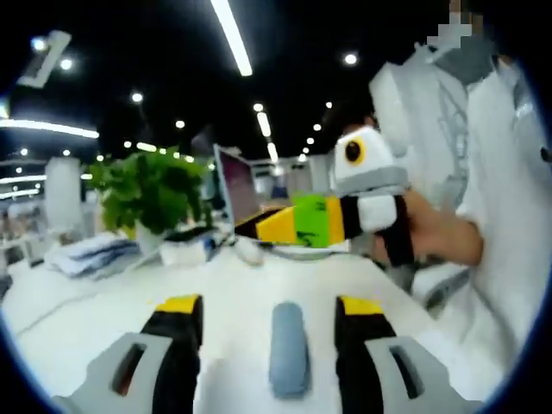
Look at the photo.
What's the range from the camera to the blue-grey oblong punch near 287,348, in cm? 8.3 cm
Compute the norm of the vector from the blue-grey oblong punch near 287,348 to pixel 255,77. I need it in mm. 3402 mm
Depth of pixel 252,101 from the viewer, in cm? 328.1 cm
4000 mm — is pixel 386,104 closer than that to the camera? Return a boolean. True
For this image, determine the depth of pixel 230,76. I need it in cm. 235.9 cm
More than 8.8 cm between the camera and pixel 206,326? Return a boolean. True
